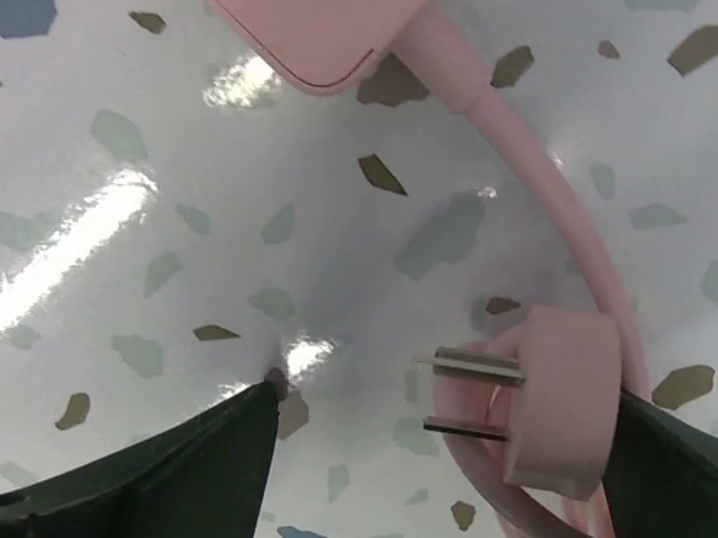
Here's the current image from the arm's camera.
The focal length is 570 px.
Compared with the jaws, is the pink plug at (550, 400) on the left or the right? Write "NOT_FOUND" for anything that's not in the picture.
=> right
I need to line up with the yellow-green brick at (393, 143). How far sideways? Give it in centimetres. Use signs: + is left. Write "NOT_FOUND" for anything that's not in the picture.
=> NOT_FOUND
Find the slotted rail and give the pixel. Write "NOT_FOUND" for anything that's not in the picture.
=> NOT_FOUND
